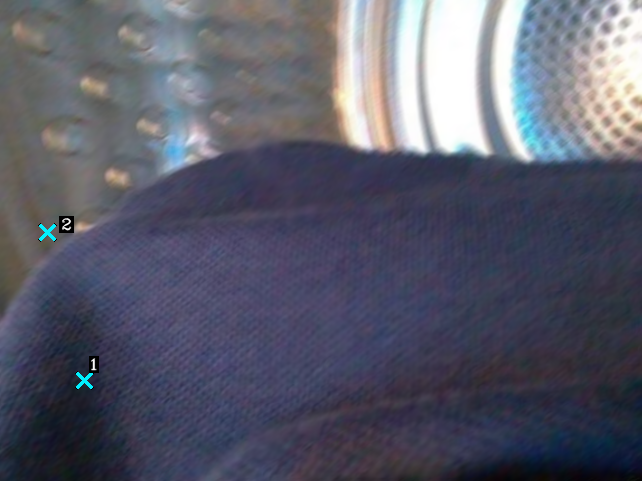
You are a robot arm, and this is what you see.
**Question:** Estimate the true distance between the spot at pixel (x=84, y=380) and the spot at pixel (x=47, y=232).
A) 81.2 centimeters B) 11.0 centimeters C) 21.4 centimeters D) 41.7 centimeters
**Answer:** C

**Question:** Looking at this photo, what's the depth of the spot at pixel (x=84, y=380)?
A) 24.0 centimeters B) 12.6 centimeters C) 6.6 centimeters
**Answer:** C

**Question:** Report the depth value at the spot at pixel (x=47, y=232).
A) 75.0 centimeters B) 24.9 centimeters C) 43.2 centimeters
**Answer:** B

